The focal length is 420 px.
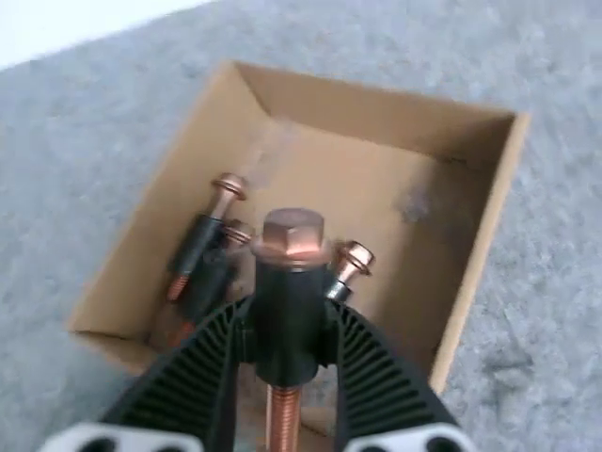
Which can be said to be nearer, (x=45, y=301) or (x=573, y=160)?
(x=573, y=160)

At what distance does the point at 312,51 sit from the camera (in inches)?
12.32

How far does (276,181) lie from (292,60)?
10.5cm

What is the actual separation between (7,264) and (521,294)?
1.082 feet

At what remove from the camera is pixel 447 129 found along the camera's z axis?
21.6 centimetres

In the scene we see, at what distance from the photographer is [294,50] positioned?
12.54 inches

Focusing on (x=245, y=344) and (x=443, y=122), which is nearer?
(x=245, y=344)

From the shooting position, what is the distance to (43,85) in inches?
15.06

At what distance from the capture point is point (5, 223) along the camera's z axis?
12.52 inches

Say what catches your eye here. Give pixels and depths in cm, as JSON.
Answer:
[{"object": "sleeved bolt", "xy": [287, 282], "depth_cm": 10.6}]

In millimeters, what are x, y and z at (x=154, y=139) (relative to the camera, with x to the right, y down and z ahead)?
(-117, -64, 316)

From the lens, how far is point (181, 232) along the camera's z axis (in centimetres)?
24.0

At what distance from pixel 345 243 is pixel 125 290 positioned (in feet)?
0.381

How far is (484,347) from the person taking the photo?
197mm

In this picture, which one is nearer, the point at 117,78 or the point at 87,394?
the point at 87,394

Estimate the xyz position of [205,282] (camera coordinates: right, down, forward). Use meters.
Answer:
(-0.058, 0.031, 0.229)

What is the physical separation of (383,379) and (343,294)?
122mm

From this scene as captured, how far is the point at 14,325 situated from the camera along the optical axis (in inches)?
10.78
